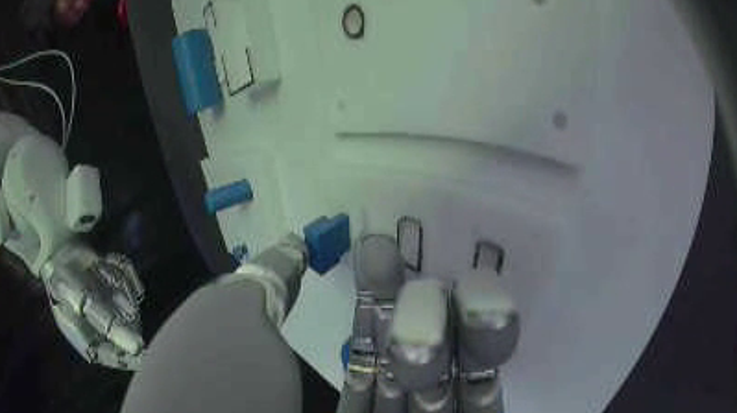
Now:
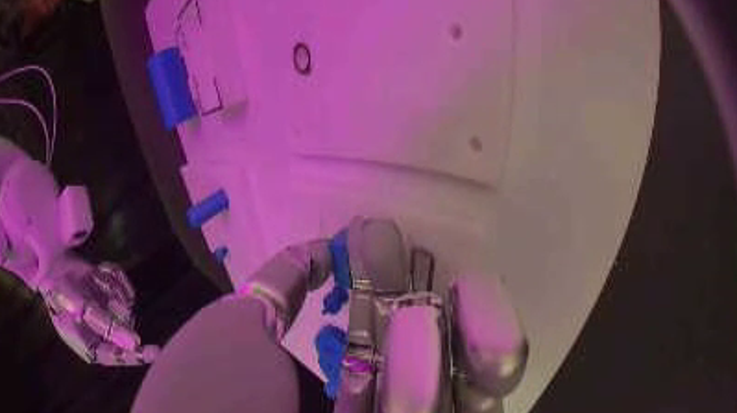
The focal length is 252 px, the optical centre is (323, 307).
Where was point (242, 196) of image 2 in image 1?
[268, 185]
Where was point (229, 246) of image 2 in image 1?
[249, 244]
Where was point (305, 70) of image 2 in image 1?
[357, 35]
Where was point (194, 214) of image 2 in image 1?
[211, 200]
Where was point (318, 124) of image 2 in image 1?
[368, 95]
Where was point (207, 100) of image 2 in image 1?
[236, 77]
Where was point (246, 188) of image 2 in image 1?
[273, 178]
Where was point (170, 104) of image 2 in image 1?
[193, 87]
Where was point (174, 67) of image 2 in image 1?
[200, 48]
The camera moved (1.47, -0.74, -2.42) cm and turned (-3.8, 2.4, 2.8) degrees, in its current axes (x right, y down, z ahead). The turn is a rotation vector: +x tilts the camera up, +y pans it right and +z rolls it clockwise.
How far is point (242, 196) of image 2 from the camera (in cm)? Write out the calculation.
Same point in image 1: (268, 185)
Lens distortion: too large to triangulate
Depth ≈ 19.4 cm
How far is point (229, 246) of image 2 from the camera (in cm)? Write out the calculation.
Same point in image 1: (249, 244)
Lens distortion: too large to triangulate
Depth ≈ 25.7 cm
